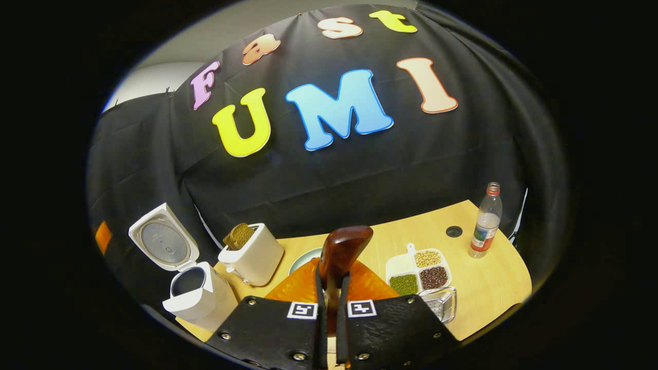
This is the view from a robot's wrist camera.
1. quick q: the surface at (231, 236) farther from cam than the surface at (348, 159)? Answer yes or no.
no
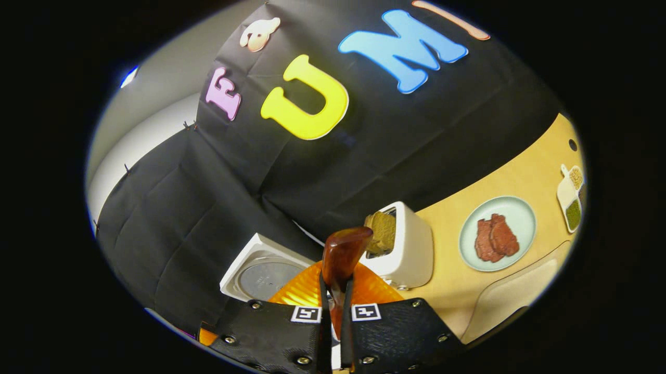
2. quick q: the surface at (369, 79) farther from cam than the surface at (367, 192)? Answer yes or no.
no
